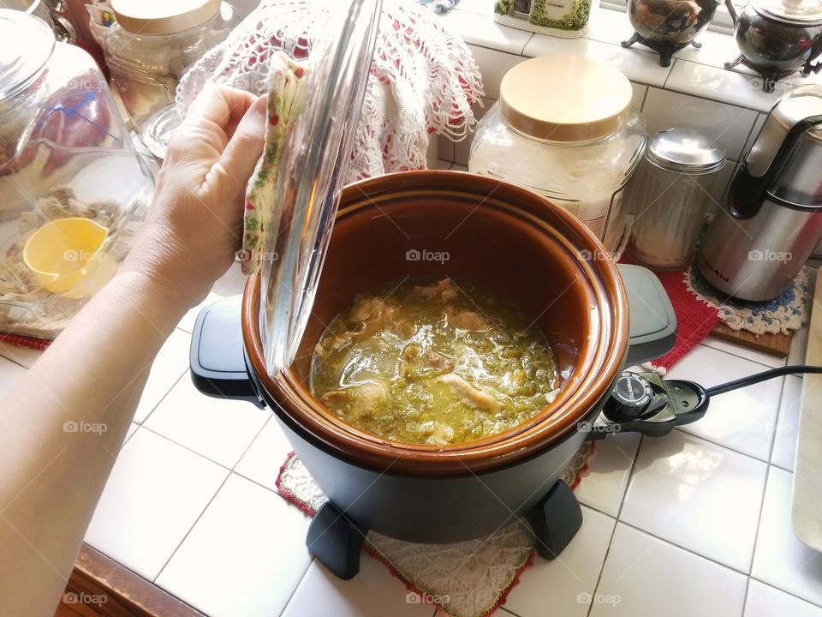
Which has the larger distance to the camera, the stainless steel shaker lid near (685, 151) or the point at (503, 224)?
The stainless steel shaker lid near (685, 151)
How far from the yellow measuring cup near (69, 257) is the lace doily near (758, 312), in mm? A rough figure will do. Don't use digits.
Six hundred eighty-eight millimetres
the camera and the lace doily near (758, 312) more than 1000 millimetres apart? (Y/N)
N
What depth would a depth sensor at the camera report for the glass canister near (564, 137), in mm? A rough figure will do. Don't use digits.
Seven hundred sixty-four millimetres
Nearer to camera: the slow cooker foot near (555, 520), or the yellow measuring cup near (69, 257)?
The slow cooker foot
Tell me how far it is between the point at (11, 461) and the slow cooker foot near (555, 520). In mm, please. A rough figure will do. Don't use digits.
Four hundred nine millimetres
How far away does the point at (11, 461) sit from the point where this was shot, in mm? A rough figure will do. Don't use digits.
Five hundred sixty-two millimetres
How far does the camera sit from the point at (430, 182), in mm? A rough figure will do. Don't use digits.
Six hundred sixty-three millimetres
